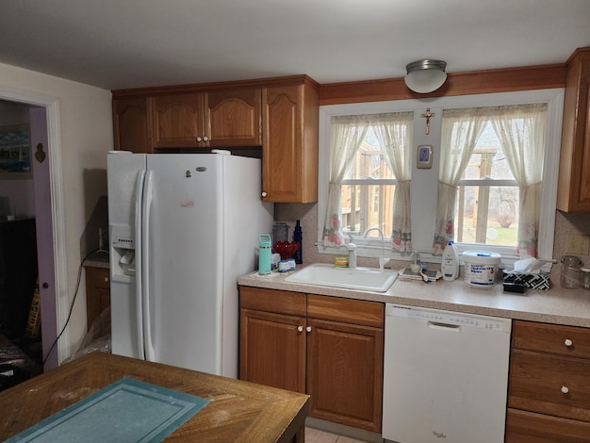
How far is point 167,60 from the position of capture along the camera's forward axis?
87.3 inches

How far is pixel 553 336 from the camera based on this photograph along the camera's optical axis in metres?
1.84

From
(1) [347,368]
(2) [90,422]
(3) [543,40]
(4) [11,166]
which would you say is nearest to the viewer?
(2) [90,422]

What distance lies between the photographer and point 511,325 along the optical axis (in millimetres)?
1904

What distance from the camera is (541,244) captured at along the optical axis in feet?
7.79

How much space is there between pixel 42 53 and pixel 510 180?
2.75m

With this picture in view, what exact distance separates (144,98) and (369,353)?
2.33m

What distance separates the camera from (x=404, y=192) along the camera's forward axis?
2648 millimetres

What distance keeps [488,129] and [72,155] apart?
8.93 feet

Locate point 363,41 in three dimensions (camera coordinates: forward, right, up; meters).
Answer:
(1.89, 0.32, 0.85)

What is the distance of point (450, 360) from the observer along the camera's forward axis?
6.67 ft

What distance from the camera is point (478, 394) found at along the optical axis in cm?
199

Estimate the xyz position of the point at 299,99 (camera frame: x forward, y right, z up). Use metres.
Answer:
(2.52, 0.03, 0.77)

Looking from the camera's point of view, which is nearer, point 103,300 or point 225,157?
point 225,157

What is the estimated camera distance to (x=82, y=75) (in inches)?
101

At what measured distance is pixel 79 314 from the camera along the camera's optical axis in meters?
2.86

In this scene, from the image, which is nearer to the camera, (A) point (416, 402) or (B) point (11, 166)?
(A) point (416, 402)

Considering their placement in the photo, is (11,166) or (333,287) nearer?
(333,287)

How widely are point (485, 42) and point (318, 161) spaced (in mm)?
1270

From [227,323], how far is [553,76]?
2348 mm

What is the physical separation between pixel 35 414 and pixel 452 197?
234 cm

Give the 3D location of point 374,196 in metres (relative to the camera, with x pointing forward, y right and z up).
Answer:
(2.78, 0.55, 0.17)

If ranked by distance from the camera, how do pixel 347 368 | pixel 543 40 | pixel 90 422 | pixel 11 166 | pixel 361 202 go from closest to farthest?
pixel 90 422 → pixel 543 40 → pixel 347 368 → pixel 361 202 → pixel 11 166
